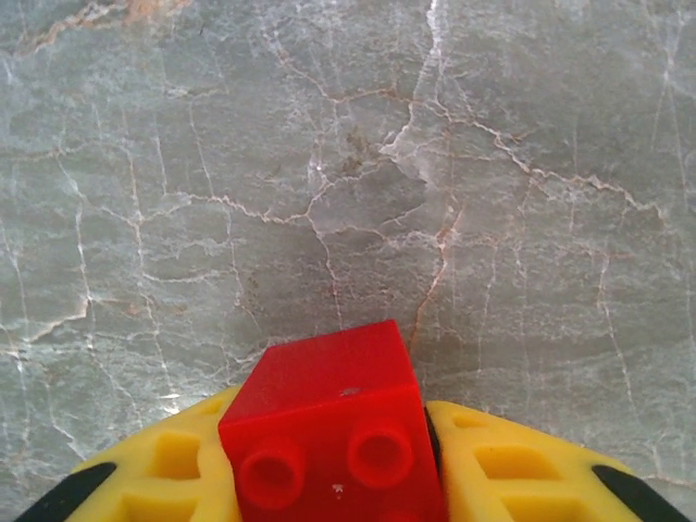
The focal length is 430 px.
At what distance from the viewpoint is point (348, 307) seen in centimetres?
10.2

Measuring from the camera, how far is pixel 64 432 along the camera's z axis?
106mm

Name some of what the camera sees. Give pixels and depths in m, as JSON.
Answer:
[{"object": "red brick", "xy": [326, 402], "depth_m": 0.066}]

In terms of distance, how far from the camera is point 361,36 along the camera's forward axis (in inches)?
3.75

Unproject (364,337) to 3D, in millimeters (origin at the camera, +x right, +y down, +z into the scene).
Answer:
(3, 18, 93)

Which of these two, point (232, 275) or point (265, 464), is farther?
point (232, 275)

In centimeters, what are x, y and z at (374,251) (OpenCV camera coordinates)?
(0.5, -0.1, 10.0)

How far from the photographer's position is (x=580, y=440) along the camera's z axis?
10.4 centimetres

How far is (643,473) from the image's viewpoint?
105mm

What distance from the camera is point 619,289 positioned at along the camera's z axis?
10.0 cm

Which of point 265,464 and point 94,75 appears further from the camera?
point 94,75

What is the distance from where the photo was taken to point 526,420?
0.341 feet

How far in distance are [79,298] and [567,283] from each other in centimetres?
11.7

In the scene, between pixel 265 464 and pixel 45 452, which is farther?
pixel 45 452

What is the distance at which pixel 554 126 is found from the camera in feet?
0.317

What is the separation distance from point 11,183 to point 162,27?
0.169 ft

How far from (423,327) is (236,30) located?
0.266ft

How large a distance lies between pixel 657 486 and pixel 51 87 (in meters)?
0.175
